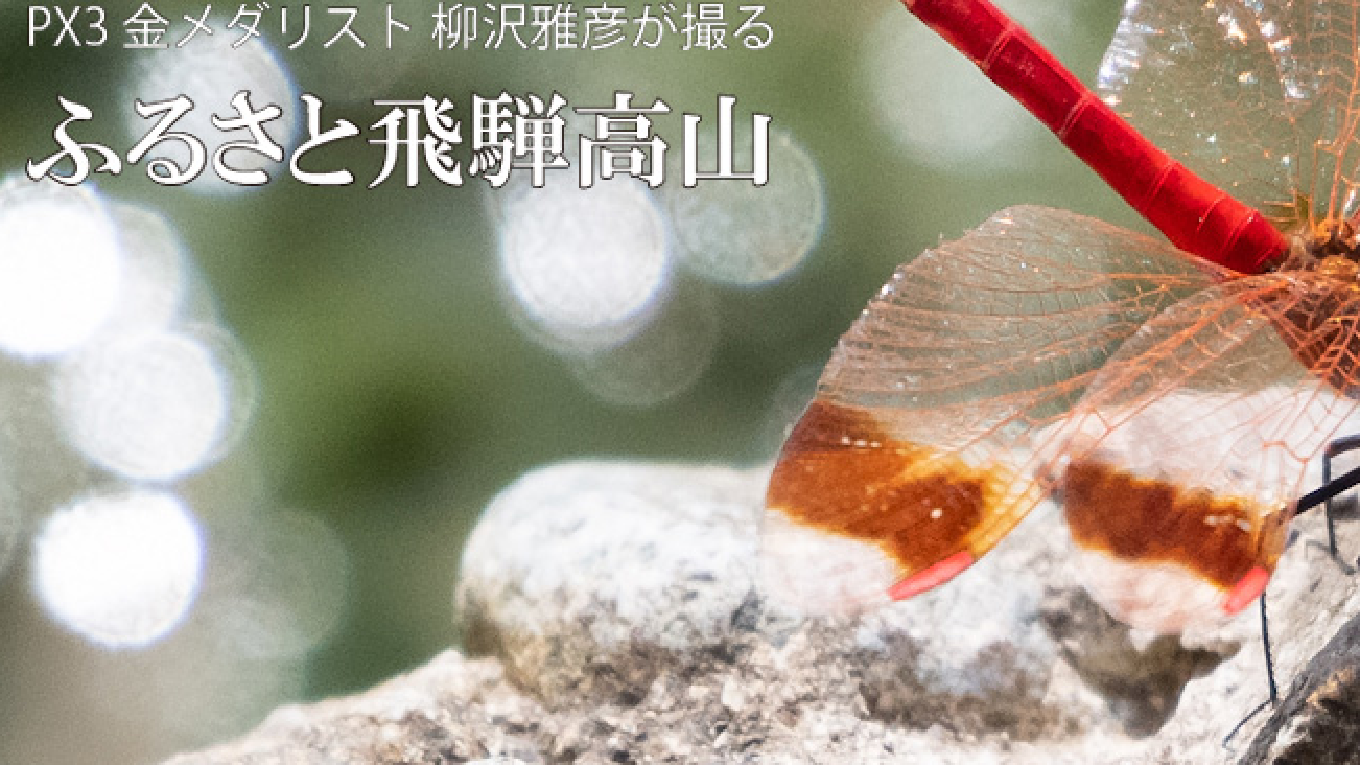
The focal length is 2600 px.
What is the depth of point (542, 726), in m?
0.084
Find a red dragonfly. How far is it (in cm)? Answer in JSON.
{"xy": [1302, 147], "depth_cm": 8.4}
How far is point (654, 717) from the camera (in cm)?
8.3
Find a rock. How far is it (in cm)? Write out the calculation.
Position in the image: (698, 607)
Opposite edges: (466, 557), (1099, 701)
Apparent size = √((1099 - 466)² + (701 - 557)²) = 649 px
Actual size ≈ 2.1 cm
Distance = focal length · actual size / apparent size = 2600 · 2.1 / 649 = 8.4 cm
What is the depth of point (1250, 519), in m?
0.075
